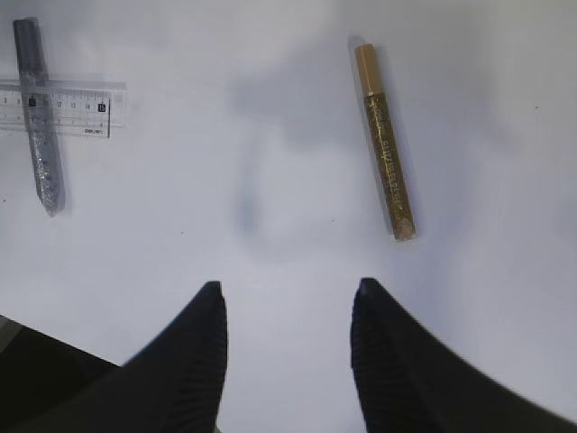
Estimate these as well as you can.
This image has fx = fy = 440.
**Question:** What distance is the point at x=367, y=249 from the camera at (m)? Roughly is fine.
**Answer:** 0.30

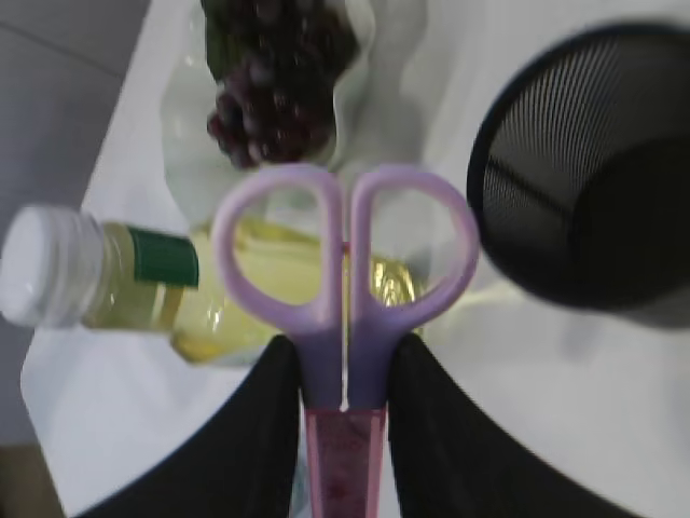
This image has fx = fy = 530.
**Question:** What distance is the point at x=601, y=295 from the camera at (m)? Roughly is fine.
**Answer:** 0.15

